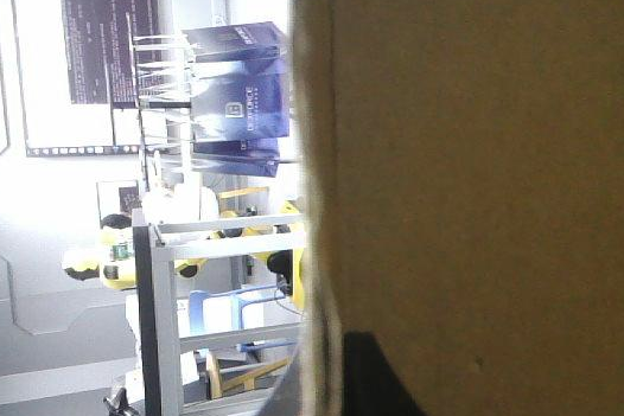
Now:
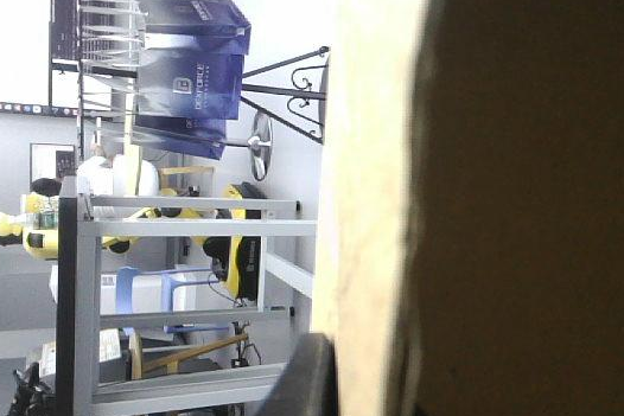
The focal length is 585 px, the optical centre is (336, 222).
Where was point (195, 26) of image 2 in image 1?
[241, 51]
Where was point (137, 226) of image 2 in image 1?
[204, 248]
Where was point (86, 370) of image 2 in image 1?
[171, 392]
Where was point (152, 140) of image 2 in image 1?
[210, 165]
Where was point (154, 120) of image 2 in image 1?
[211, 146]
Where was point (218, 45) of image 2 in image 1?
[264, 67]
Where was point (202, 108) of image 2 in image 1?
[254, 129]
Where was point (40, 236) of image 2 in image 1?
[115, 268]
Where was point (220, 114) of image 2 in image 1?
[271, 133]
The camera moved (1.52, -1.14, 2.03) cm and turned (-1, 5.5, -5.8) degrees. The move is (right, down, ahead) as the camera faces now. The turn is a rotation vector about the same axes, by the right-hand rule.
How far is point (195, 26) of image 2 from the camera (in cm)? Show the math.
Same point in image 1: (241, 51)
Lens distortion: small
With the camera's turn undone = (241, 51) rotated by (1, -5.5, 5.8) degrees = (201, 25)
Disparity in x = 201 − 195 = 6 px, too small to triangulate
Estimated depth ≈ 241.3 cm
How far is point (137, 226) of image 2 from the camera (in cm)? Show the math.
Same point in image 1: (204, 248)
Lens distortion: small
With the camera's turn undone = (204, 248) rotated by (1, -5.5, 5.8) degrees = (142, 222)
Disparity in x = 142 − 137 = 5 px, too small to triangulate
Estimated depth ≈ 200.1 cm
